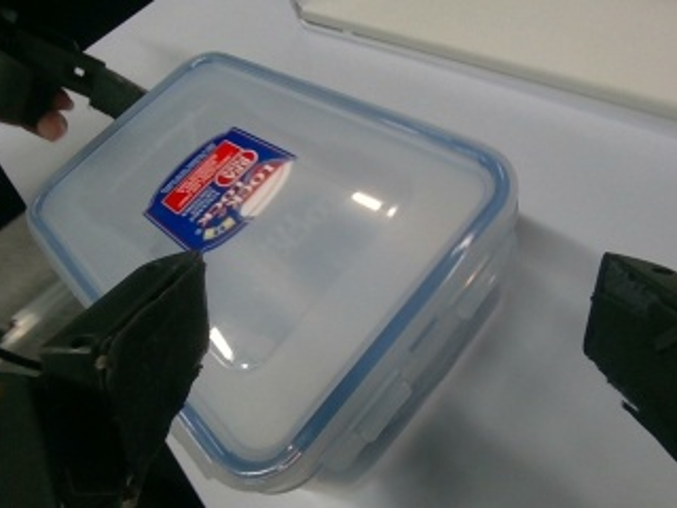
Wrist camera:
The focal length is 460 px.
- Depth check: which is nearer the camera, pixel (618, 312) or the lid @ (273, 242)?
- Pixel (618, 312)
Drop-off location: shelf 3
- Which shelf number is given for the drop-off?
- Shelf 3
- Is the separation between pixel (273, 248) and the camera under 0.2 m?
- Yep
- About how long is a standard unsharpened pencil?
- A standard unsharpened pencil is about 19 centimetres long.
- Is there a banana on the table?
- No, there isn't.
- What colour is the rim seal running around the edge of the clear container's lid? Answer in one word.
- Blue
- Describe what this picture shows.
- A clear plastic food container with a blue-edged lid and a red and blue label sits on a white surface, with dark gripper fingers at the sides of the view.
